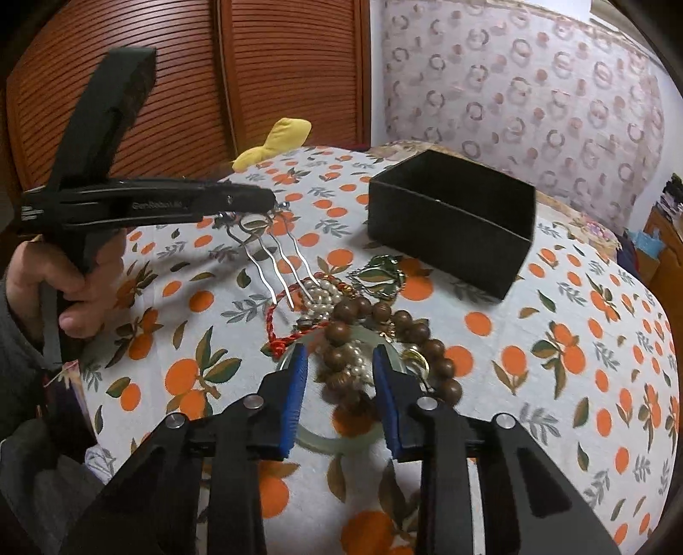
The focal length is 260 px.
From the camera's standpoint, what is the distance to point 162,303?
18.3cm

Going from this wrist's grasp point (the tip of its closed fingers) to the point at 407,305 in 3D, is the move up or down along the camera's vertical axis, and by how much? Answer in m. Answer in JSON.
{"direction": "up", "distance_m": 0.025}

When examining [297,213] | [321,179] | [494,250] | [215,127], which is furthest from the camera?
[215,127]

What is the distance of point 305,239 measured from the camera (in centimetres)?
23.3

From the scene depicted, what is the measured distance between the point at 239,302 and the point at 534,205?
254 mm

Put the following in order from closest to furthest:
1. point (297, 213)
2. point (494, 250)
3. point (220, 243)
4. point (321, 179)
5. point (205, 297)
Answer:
1. point (494, 250)
2. point (205, 297)
3. point (220, 243)
4. point (297, 213)
5. point (321, 179)

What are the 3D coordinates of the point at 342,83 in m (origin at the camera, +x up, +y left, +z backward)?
(0.944, -0.009, -0.940)

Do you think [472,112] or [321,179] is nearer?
[321,179]

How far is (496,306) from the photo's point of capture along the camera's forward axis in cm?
17.1

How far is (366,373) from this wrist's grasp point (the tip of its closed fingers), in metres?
0.016

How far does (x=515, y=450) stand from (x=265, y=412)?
7.6cm

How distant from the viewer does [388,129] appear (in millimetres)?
1992

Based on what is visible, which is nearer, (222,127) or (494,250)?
(494,250)

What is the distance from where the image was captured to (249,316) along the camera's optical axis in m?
0.174

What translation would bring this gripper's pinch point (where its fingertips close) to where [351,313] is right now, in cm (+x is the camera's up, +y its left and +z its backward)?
(2.3, -0.5, -1.6)

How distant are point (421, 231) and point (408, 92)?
218.5 cm

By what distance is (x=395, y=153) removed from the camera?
1108mm

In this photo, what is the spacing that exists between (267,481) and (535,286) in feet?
0.797

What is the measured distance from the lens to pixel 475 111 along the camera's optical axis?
56.39 inches

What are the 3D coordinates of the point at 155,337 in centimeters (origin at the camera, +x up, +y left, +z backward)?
(-3.6, 13.9, -15.9)

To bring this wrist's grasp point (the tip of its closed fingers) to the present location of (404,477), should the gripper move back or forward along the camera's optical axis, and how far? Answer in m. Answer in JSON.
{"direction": "back", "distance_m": 0.029}

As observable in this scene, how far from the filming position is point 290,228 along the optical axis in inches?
9.70

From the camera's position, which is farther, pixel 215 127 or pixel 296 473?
pixel 215 127

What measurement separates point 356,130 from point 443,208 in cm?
126.8

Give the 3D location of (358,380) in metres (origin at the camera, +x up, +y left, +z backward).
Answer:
(-0.047, -0.009, -0.129)

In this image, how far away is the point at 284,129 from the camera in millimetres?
534

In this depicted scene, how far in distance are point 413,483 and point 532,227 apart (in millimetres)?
178
